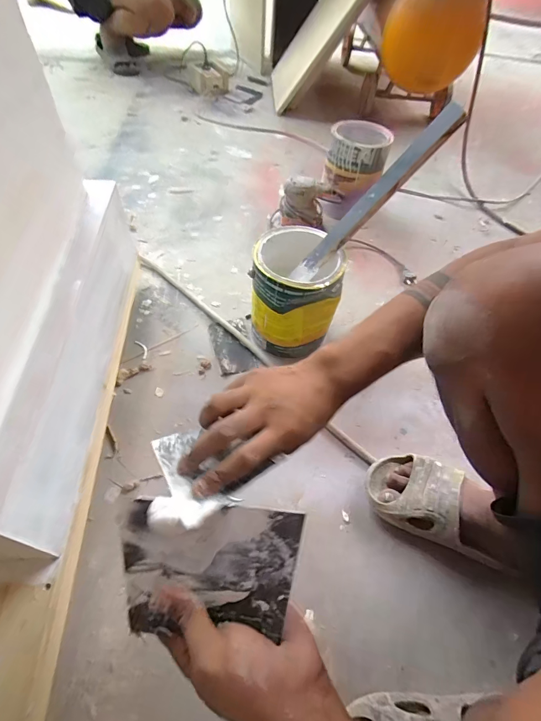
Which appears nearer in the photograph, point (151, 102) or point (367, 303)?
point (367, 303)

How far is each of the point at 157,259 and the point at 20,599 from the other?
0.702m

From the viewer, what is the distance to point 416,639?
19.38 inches

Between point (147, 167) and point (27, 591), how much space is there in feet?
3.690

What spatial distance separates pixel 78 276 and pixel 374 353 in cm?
44.8

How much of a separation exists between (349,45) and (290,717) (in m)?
2.249

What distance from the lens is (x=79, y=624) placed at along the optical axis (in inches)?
18.35

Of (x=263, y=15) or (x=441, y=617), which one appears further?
(x=263, y=15)

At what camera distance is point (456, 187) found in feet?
3.933

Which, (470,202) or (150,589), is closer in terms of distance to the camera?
(150,589)

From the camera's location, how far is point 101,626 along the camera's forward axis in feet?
1.515

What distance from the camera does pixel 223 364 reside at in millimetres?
727

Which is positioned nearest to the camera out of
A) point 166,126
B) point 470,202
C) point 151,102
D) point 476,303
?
point 476,303

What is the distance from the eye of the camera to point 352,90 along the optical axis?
5.745 ft

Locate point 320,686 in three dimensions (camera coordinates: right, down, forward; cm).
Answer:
(3.5, 23.3, 25.9)

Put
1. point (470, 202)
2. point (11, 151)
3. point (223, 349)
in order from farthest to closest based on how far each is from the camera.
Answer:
point (470, 202)
point (223, 349)
point (11, 151)

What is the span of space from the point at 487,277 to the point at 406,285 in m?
0.659

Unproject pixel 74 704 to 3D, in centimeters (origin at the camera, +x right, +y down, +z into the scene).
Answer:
(-23.9, 42.0, 44.4)

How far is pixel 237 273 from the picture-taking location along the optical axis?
88.4 cm

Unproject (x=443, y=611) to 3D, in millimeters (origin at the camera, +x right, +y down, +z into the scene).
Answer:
(243, 352, 510)

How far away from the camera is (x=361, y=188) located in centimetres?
94.4

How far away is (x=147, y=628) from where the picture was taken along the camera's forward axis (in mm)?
284

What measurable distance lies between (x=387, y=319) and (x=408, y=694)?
1.488 ft
